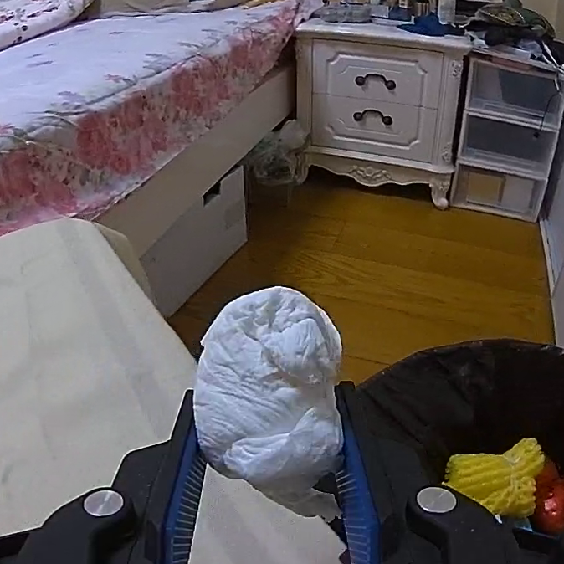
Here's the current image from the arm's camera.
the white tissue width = 2.7 cm
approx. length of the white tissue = 4.1 cm
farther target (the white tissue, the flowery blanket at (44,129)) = the flowery blanket
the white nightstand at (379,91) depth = 148.0 cm
